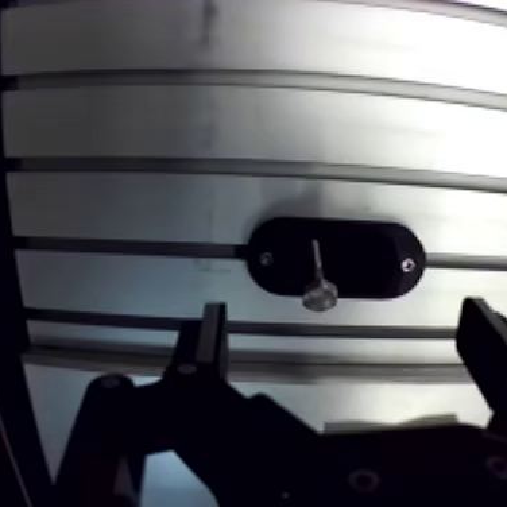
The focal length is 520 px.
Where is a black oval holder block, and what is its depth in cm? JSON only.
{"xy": [372, 252], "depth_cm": 28.3}
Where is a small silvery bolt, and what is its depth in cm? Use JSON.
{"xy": [322, 294], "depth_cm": 25.0}
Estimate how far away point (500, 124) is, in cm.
27.0
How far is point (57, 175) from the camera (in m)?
0.287
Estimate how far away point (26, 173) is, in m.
0.286
